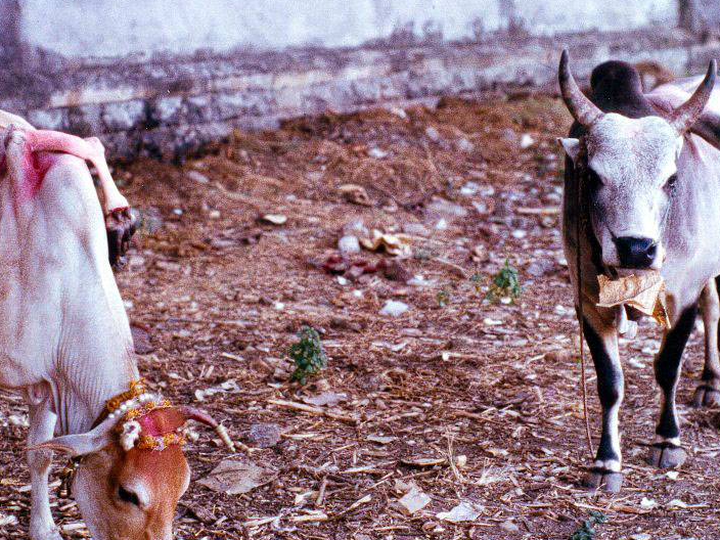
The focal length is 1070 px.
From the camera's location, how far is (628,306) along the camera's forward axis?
4.64m

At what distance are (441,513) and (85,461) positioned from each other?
162 centimetres

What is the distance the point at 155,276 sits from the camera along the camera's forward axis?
689 centimetres

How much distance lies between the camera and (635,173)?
4191 millimetres

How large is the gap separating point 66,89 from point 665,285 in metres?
4.87

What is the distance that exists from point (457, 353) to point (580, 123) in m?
1.92

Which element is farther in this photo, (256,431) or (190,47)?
(190,47)

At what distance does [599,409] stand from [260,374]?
1745 mm

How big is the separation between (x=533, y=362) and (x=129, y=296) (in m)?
2.48

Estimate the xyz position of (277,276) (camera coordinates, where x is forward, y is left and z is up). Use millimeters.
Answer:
(7004, 539, -43)

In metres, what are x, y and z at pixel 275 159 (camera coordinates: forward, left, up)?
(8.72, 0.69, 0.90)

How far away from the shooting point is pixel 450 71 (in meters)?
10.1

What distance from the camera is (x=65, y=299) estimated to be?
3603mm

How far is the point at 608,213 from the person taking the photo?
4233 mm

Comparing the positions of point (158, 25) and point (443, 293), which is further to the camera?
point (158, 25)

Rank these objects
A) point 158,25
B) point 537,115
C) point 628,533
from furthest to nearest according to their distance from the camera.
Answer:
1. point 537,115
2. point 158,25
3. point 628,533

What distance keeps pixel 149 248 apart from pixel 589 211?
146 inches

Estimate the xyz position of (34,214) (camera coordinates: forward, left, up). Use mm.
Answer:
(3669, 1126, 193)

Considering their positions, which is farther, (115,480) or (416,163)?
(416,163)

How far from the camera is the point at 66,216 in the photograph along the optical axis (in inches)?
143

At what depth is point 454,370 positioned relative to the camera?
580 cm

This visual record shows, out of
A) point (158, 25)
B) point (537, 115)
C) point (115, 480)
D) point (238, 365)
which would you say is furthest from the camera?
point (537, 115)

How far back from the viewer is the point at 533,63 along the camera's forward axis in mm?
10713
